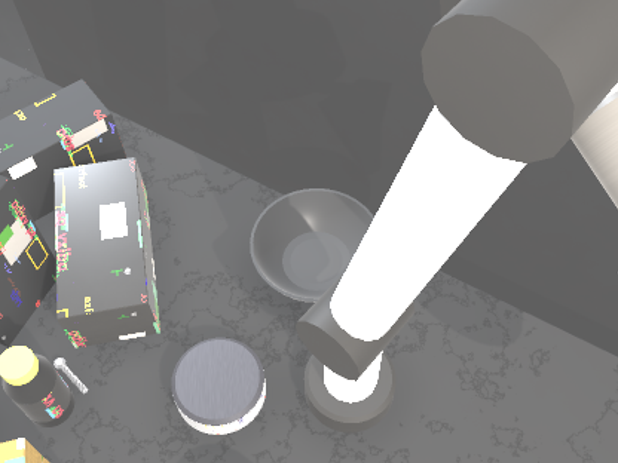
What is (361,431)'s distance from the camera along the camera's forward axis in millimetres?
714

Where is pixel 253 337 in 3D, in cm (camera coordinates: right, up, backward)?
(-5.5, -10.5, -77.0)

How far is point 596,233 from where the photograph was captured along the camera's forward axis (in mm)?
1132

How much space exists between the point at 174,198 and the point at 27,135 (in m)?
0.164

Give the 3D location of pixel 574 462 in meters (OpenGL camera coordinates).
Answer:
(0.241, -0.210, -0.700)

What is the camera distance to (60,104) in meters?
0.812

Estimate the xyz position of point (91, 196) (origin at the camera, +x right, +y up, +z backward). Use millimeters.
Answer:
(-218, 35, -784)

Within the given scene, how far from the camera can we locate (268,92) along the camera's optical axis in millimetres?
1304

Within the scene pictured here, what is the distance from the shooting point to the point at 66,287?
72.9 cm

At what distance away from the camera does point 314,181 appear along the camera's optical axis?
1441mm

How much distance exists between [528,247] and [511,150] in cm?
99.1

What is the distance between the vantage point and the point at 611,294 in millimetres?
1223

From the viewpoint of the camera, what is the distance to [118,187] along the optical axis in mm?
789

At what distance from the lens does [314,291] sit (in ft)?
2.592
